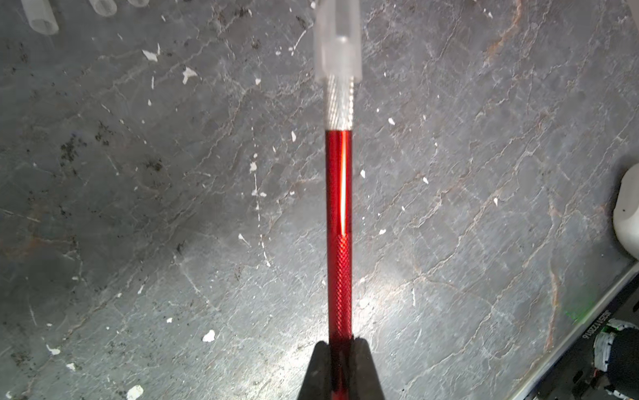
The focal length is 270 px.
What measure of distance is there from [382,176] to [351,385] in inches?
6.83

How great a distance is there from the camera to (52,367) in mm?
173

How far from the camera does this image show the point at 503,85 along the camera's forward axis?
0.860 ft

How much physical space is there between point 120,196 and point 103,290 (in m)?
0.056

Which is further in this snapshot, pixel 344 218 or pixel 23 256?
pixel 23 256

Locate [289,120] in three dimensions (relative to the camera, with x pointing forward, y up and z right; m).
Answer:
(0.214, 0.057, -0.022)

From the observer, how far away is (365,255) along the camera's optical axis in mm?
219

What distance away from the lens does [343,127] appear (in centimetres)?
7.3

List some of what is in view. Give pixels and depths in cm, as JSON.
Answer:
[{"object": "red knife", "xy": [339, 234], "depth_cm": 7.8}]

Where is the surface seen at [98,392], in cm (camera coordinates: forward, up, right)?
(17.7, -11.0, -13.4)

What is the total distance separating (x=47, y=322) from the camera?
17.5 centimetres

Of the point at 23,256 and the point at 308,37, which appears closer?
the point at 23,256

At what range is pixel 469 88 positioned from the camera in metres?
0.252

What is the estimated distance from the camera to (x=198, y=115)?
0.657 feet

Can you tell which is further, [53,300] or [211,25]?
[211,25]

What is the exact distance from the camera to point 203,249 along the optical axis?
0.195 meters

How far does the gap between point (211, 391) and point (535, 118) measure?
367mm

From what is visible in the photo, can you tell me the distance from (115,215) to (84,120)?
58 millimetres
